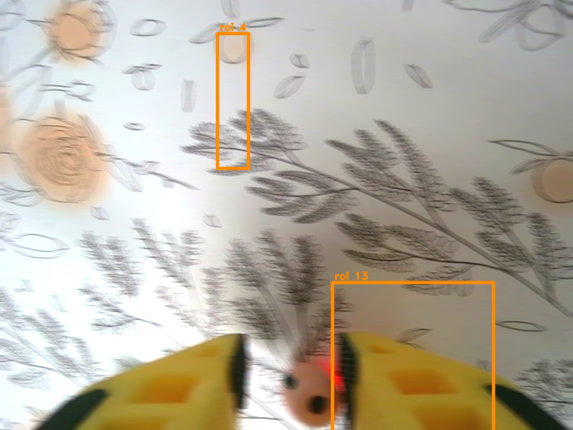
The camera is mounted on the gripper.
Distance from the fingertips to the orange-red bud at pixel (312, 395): 0.014 meters.
